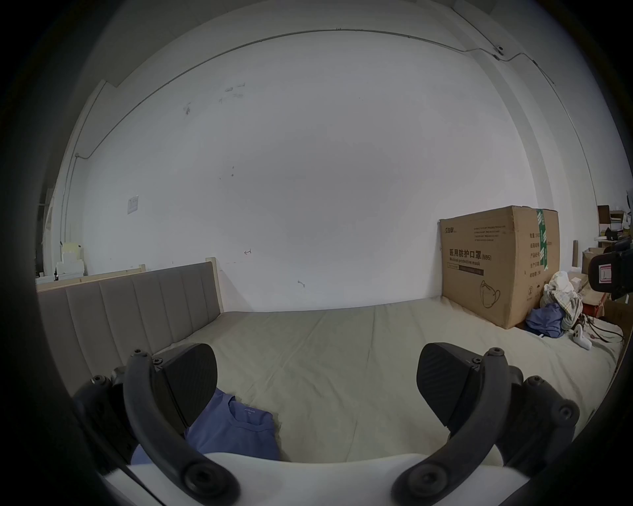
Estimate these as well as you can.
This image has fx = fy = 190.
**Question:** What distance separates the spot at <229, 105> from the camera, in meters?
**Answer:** 1.115

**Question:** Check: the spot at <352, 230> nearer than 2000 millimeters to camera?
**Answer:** Yes

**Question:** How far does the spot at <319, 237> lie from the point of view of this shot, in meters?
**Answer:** 1.118

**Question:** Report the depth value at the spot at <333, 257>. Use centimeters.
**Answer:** 111.7

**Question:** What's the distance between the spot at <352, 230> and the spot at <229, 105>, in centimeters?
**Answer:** 143.3

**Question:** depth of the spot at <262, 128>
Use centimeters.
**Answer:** 110.5

